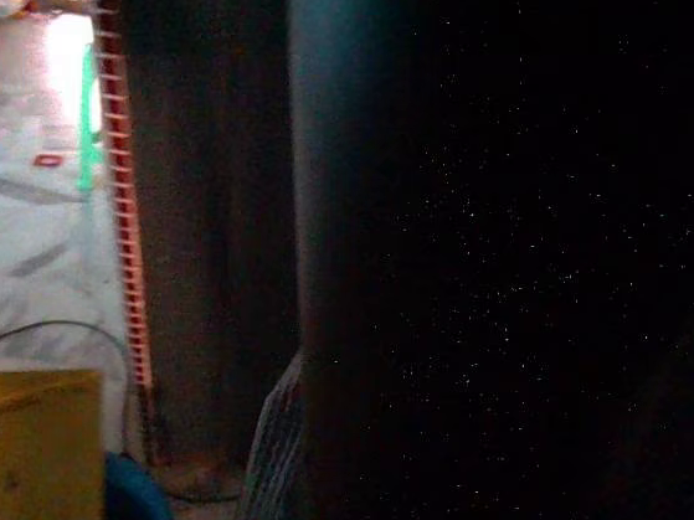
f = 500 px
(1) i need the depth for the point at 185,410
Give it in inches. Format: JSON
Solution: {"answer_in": 29.2}
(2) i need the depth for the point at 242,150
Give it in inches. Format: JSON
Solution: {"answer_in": 20.0}
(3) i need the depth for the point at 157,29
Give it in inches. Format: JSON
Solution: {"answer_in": 17.8}
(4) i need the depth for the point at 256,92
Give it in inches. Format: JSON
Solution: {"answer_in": 18.6}
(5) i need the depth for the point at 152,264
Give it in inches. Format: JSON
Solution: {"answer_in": 23.1}
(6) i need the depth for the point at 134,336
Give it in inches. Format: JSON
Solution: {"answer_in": 25.5}
